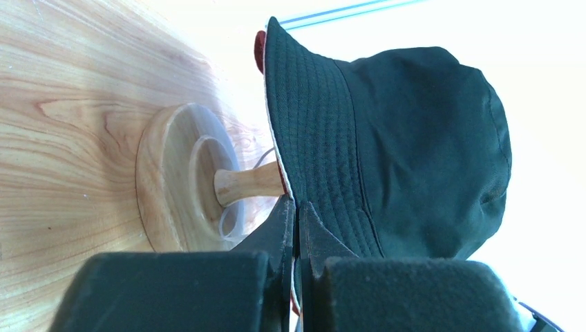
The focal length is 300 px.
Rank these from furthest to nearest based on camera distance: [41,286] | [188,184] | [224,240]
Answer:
[224,240] → [188,184] → [41,286]

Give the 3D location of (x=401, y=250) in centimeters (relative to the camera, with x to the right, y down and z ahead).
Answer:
(6.3, 5.0, 18.2)

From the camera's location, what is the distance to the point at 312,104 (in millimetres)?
171

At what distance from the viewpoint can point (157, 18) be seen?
260 millimetres

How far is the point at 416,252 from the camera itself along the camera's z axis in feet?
0.610

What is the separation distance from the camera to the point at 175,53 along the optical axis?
0.282 metres

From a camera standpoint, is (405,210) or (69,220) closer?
(69,220)

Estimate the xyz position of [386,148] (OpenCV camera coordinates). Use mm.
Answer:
(55, -13, 186)

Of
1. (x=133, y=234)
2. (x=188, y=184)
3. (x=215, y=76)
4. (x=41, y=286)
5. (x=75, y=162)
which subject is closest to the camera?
(x=41, y=286)

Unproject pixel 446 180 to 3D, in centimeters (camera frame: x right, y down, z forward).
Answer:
(9.3, 0.7, 18.5)

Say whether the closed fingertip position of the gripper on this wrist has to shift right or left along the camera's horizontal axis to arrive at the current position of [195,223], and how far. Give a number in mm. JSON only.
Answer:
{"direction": "left", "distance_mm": 77}

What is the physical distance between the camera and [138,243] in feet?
0.637

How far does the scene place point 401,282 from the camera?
0.109 feet

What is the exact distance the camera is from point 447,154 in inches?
7.34

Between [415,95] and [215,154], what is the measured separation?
6.88 inches

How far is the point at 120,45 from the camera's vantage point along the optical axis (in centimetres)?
20.6

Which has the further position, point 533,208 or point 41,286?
point 533,208

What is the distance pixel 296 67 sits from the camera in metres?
0.173

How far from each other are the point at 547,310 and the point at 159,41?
106.9 cm

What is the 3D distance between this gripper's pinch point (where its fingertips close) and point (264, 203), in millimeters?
347

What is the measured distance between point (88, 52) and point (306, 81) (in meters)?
0.132

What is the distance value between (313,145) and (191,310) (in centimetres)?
13.9

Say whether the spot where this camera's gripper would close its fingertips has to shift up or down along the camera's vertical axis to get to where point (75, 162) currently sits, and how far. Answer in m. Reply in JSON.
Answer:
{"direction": "up", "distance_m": 0.022}

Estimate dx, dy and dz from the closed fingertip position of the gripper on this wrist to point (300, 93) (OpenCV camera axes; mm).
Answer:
(2, -61, 19)

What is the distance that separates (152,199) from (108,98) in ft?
0.229

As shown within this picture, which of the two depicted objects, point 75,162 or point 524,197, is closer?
point 75,162

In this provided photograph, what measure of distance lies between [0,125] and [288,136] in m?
0.125
